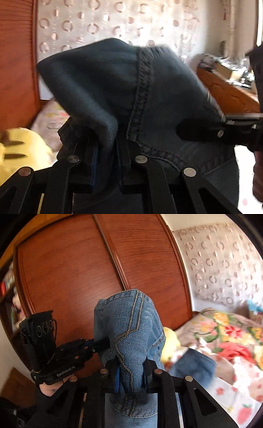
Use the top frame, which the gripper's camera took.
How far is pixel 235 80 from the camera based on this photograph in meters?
1.658

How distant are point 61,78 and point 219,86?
2.082m

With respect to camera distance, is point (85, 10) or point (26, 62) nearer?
point (26, 62)

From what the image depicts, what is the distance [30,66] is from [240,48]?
7.882 feet

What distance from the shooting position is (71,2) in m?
1.455

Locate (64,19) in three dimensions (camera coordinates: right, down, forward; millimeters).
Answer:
(-774, -1033, 1544)

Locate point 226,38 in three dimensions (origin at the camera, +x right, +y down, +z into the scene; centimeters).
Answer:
(142.1, -92.2, 184.4)

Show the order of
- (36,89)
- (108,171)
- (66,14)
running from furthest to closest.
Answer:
(66,14), (36,89), (108,171)

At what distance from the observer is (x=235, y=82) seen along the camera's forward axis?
164.1cm

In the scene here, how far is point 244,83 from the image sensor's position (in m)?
1.604

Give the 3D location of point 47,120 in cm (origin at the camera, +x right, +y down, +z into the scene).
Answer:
(-52.6, 9.8, 90.0)

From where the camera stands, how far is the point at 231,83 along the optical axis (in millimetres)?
1613

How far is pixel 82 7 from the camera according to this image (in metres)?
1.521

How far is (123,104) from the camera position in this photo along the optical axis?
11.5 centimetres

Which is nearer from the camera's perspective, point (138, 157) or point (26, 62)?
point (138, 157)

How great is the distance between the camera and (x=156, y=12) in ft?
5.715

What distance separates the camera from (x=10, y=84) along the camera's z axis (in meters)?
0.618

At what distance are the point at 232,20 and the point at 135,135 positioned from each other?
94.80 inches

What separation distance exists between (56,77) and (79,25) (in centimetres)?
188.3

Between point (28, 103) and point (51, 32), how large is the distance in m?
1.171

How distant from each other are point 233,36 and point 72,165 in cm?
243.9

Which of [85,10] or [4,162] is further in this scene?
[85,10]

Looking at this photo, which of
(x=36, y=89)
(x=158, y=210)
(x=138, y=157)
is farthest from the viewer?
(x=36, y=89)
